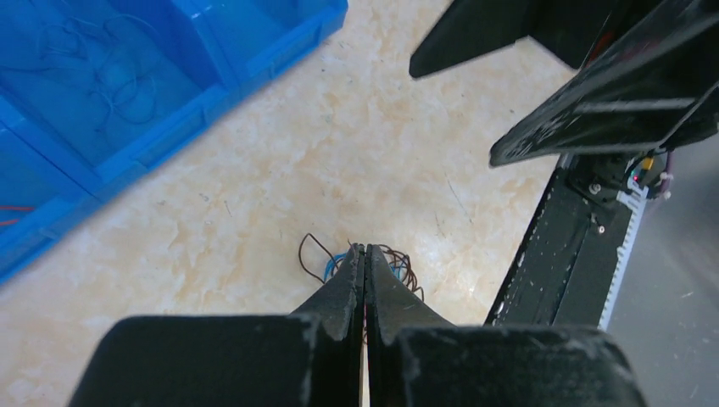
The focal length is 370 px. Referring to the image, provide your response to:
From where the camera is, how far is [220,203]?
35.7 centimetres

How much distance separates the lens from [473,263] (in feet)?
1.333

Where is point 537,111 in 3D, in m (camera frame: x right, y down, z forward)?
(0.067, -0.036, 0.141)

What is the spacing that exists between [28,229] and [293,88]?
265mm

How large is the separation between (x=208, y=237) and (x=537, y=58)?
19.33 inches

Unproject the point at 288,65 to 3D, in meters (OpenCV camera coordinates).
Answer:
(-0.082, -0.147, 0.390)

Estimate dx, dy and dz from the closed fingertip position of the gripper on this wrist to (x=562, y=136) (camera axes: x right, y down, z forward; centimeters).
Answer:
(8.2, -4.7, 0.2)

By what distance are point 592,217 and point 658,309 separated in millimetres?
136

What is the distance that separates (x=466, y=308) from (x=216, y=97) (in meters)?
0.325

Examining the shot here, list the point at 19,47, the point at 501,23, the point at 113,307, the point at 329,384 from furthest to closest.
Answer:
1. the point at 19,47
2. the point at 113,307
3. the point at 501,23
4. the point at 329,384

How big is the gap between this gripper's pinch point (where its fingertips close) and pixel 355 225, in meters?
0.236

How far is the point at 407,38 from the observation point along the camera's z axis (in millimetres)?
469

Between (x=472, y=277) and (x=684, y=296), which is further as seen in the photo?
(x=684, y=296)

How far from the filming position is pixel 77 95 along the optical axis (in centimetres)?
34.8

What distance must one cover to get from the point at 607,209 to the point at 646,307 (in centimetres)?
12.6

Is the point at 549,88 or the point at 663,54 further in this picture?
the point at 549,88

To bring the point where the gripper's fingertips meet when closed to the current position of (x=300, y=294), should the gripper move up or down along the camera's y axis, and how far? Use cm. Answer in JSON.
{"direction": "down", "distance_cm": 6.8}

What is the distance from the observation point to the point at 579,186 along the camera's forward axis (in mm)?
459

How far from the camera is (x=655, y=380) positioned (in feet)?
1.364

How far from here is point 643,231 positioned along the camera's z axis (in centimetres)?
47.4

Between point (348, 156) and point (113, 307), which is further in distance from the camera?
point (348, 156)

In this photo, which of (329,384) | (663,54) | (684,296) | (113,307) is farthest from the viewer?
(684,296)

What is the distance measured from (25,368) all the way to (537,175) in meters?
0.542

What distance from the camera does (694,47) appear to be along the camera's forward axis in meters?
0.131

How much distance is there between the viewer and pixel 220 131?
376 mm

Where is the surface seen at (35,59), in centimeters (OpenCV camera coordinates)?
(-31.6, -13.8, 34.7)

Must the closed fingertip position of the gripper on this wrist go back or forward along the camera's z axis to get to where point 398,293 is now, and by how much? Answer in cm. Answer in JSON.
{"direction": "back", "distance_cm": 5.8}
